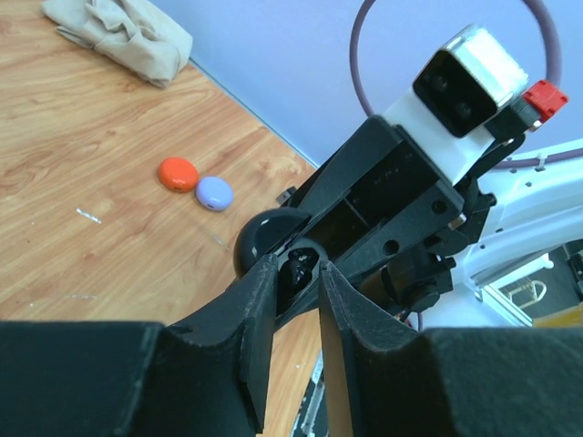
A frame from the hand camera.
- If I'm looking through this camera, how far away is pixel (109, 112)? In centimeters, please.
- 46.2cm
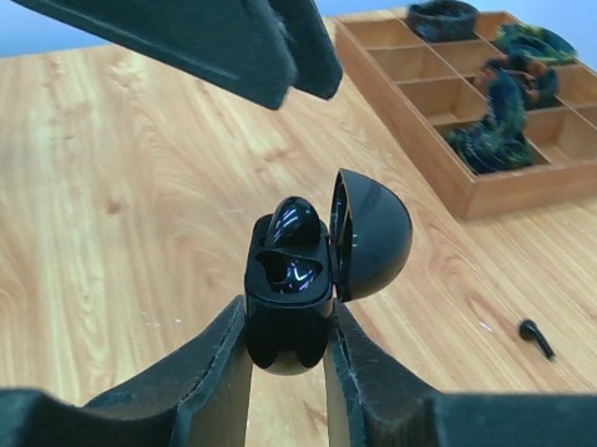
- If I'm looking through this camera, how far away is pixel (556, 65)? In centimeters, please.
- 57.9cm
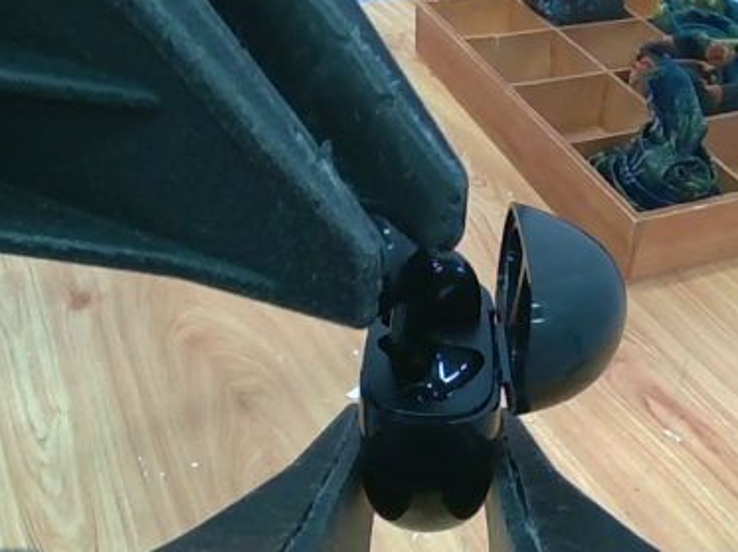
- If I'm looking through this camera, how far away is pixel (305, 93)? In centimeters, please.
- 11.2cm
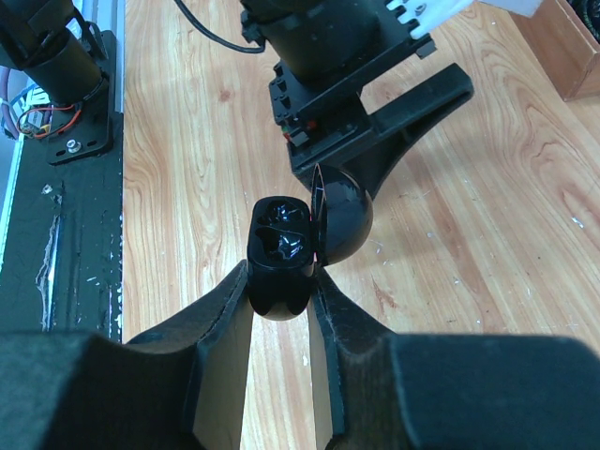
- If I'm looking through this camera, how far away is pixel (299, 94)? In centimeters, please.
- 20.5cm
